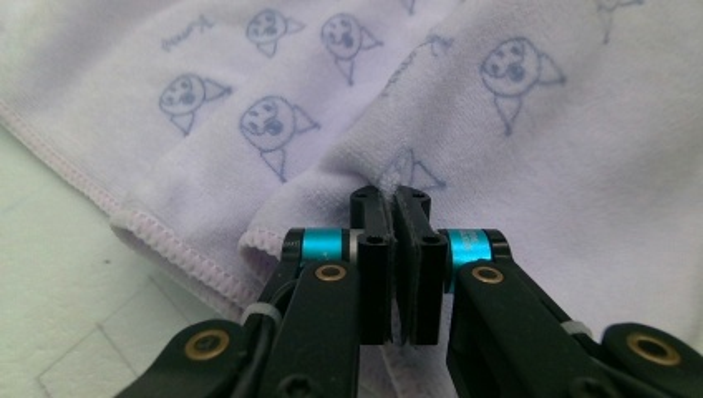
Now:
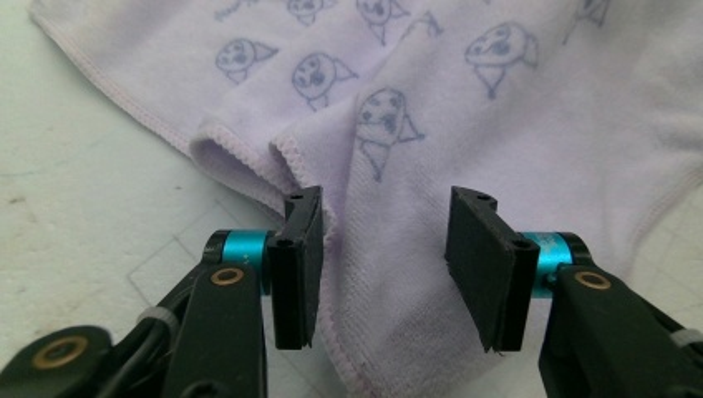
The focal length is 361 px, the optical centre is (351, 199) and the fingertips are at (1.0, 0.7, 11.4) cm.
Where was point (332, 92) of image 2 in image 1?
[291, 146]
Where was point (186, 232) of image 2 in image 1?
[112, 319]
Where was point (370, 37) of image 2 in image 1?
[336, 75]
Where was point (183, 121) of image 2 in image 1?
[116, 179]
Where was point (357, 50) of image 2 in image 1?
[320, 93]
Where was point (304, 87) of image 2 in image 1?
[256, 134]
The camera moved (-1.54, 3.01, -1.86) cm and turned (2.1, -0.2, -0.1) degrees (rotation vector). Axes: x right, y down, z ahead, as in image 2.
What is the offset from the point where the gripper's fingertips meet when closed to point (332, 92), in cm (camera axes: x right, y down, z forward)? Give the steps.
In image 1: (291, 146)
Lens distortion: small
Corrected for the turn = (291, 146) rotated by (-2.1, 0.2, 0.1) degrees = (293, 159)
Parallax in y = 159 - 92 = 67 px
Pixels from centre = 159 - 199 = -40 px
Depth = (focal length · move down - pixels from centre · move ahead) / parallax = (361 · 3.01 - (-40) · (-1.86)) / 67 = (1086.61 - 74.4) / 67 = 1012.21 / 67 = 15.1 cm
Right of the camera = (x - centre x) · depth / focal length = (332 - 351) · 15.1 / 361 = -0.8 cm
Down from the camera = (y - centre y) · depth / focal length = (92 - 199) · 15.1 / 361 = -4.5 cm
Offset = (right, down, depth) - fingertips = (-0.8, -4.5, 15.1) - (1.0, 0.7, 11.4) = (-1.8, -5.2, 3.7) cm
Is that point where the fingertips would close? no
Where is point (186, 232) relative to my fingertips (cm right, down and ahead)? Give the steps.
In image 1: (112, 319)
Lens distortion: small
Corrected for the turn = (112, 319) rotated by (-2.1, 0.2, 0.1) degrees = (111, 333)
Parallax in y = 333 - 232 = 101 px
Pixels from centre = 333 - 199 = 134 px
Depth = (focal length · move down - pixels from centre · move ahead) / parallax = (361 · 3.01 - 134 · (-1.86)) / 101 = (1086.61 - (-249.24)) / 101 = 1335.85 / 101 = 13.2 cm
Right of the camera = (x - centre x) · depth / focal length = (186 - 351) · 13.2 / 361 = -6.0 cm
Down from the camera = (y - centre y) · depth / focal length = (232 - 199) · 13.2 / 361 = 1.2 cm
Offset = (right, down, depth) - fingertips = (-6.0, 1.2, 13.2) - (1.0, 0.7, 11.4) = (-7.0, 0.5, 1.8) cm
Is that point where the fingertips would close? no
